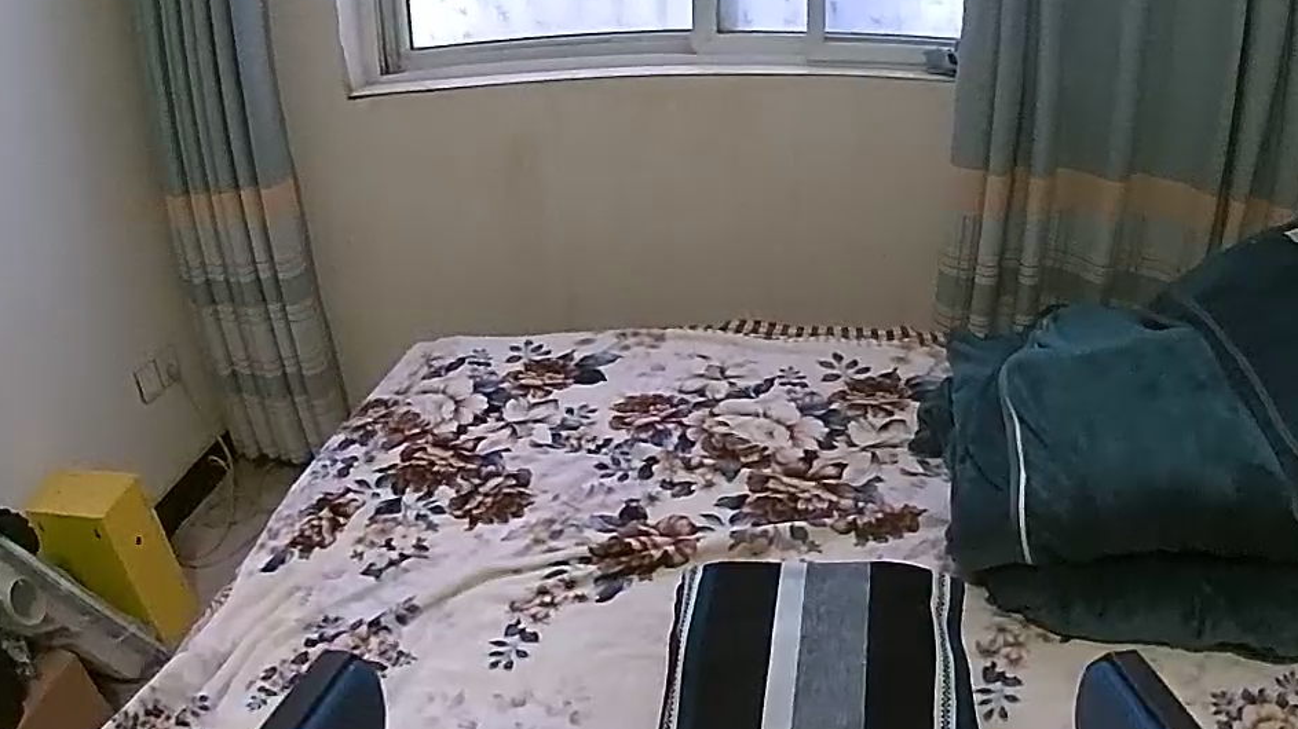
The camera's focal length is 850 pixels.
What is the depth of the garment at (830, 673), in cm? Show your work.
Real size: about 31.2 cm
Edge pixels: (669, 669), (969, 678)
Apparent size = sqrt((969 - 669)^2 + (678 - 669)^2) = 300 px
Distance = focal length * real size / apparent size = 850 * 31.2 / 300 = 88.4 cm
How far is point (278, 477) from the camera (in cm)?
209.8
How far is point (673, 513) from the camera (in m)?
1.178
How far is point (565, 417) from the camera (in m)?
1.406
